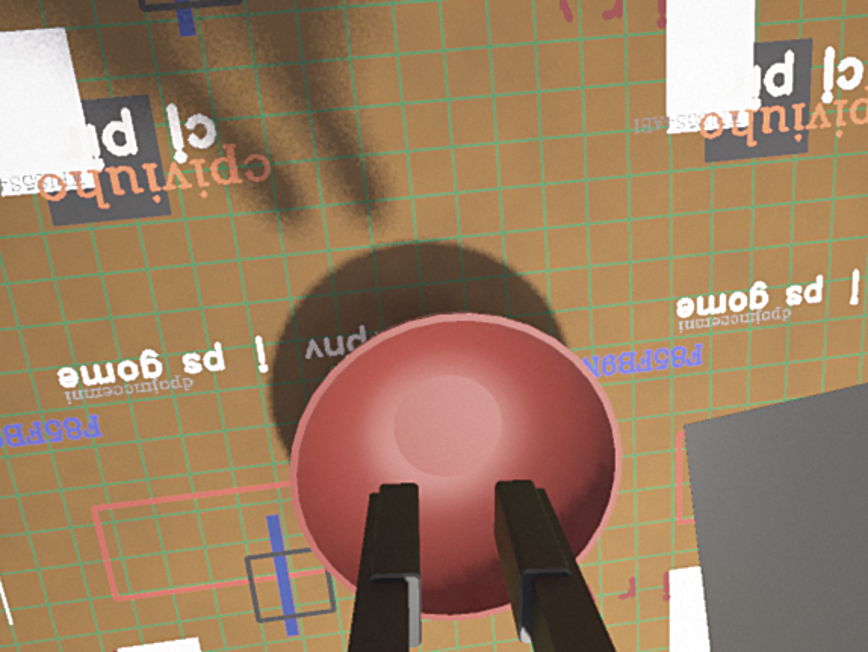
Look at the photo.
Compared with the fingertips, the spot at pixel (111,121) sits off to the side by 15 centimetres left.
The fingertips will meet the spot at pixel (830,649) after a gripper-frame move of 25 centimetres right, 21 centimetres down and 15 centimetres forward.
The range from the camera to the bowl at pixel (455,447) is 28 centimetres.
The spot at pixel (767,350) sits 24 centimetres from the gripper's fingertips.
